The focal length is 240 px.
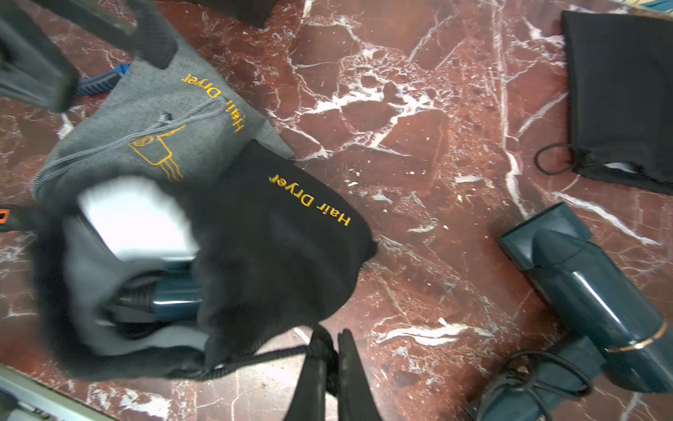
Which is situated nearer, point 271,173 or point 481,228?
point 271,173

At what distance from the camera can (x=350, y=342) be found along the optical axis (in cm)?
8.5

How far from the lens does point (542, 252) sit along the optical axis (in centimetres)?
24.2

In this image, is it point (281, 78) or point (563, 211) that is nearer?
point (563, 211)

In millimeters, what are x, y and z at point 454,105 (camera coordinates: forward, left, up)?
(327, -172, 131)

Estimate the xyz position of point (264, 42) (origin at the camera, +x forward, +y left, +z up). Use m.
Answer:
(0.352, 0.099, 0.229)

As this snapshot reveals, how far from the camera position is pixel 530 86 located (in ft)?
1.094

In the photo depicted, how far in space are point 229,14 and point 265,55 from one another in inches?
3.38

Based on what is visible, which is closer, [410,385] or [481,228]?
[410,385]

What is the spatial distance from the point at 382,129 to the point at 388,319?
223 millimetres

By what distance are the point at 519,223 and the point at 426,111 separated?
17.8 cm

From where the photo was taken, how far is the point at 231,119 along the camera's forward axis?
25.9cm

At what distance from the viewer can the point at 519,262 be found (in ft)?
0.849

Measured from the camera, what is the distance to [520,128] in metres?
0.319

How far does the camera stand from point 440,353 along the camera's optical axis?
0.260 m

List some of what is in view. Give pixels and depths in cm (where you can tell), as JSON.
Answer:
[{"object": "dark dryer handle", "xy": [171, 291]}, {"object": "dark teal hair dryer", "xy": [600, 310], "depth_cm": 21.6}, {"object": "filled grey pouch", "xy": [145, 120], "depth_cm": 23.9}]

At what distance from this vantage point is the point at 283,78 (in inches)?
13.31

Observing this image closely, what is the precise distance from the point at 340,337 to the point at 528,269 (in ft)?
0.868
